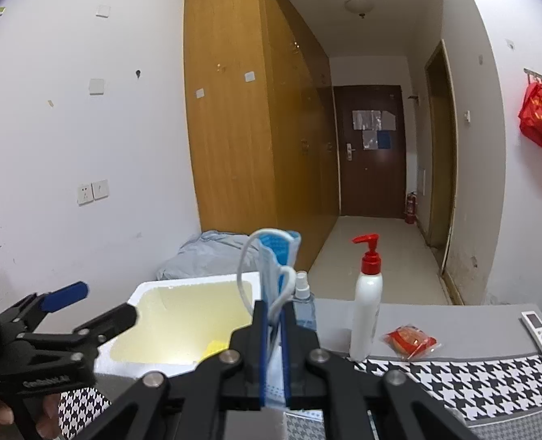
### Figure out whether the spot at 304,63 or the small blue spray bottle at 305,304 is nearer the camera.
[1] the small blue spray bottle at 305,304
[2] the spot at 304,63
[1]

### What's the z-distance of the box at 142,292 from the camera?
[1] 13.8 centimetres
[2] 28.7 centimetres
[3] 6.6 centimetres
[2]

### From the camera's point of view, is the red packet at 410,340 or the spot at 68,290 farther away?
[1] the spot at 68,290
[2] the red packet at 410,340
[2]

